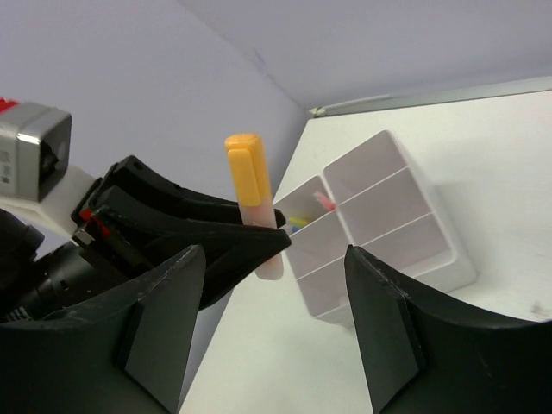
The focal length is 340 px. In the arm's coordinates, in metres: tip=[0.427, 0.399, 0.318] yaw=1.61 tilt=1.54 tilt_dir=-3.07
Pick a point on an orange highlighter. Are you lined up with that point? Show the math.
Orange highlighter: at (244, 147)
Spot straight below the gripper: (501, 370)
Gap right in the image ~ -0.012 m
Gap up in the image ~ 0.069 m
Image right, in the arm's axes = (cos(yaw), sin(yaw)) = (cos(1.61), sin(1.61)) = (-0.039, 0.999)
Image up, in the arm's axes = (-sin(yaw), cos(yaw)) = (-0.999, -0.039)
Move = gap right * image right + gap up * image up = -0.012 * (-0.039, 0.999) + 0.069 * (-0.999, -0.039) = (-0.068, -0.015) m
New position = tip + move = (0.427, 0.399) + (-0.068, -0.015) = (0.359, 0.384) m
Distance to move = sqrt((-0.068)**2 + (-0.015)**2) = 0.070 m
Lined up (within 0.02 m)? 0.070 >= 0.02, so no
